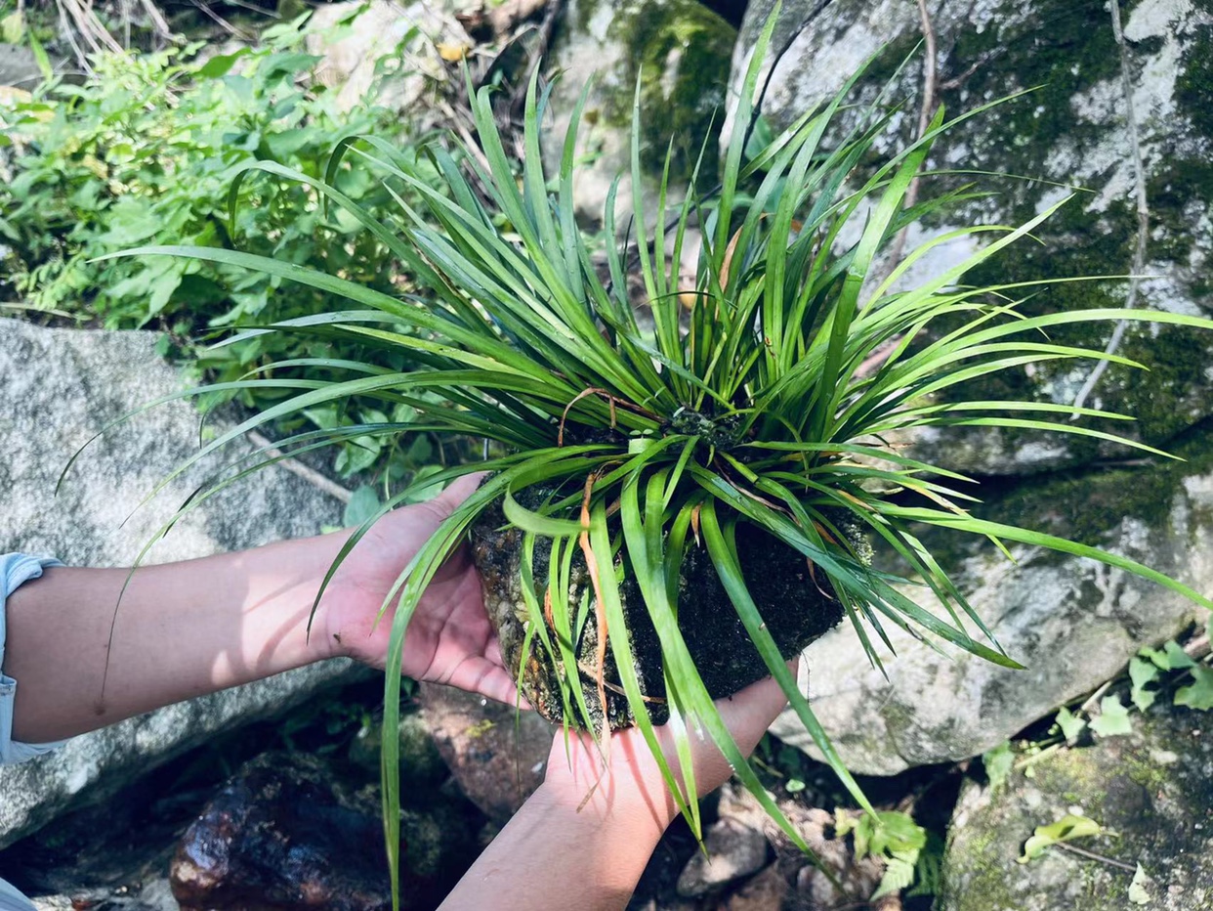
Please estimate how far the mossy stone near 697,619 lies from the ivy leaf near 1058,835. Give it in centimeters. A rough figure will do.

35 centimeters

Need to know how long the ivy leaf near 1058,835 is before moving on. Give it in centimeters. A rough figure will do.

6 centimeters

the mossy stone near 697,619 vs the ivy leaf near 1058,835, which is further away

the ivy leaf

